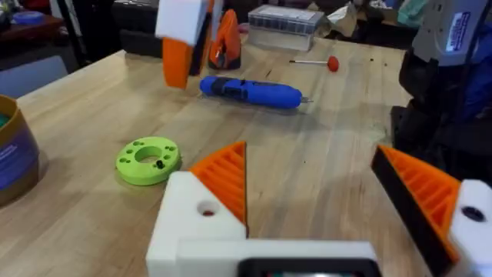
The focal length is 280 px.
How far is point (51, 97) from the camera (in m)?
0.563
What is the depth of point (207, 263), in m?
0.101
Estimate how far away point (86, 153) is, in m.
0.432
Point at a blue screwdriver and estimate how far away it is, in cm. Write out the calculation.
Location: (277, 95)
Edges: (199, 86), (309, 99)
Size in the image = sqrt((309 - 199)**2 + (99 - 86)**2) = 111 px
True size ~ 22.7 cm
Depth = focal length * true size / size in the image = 280 * 22.7 / 111 = 57.3 cm
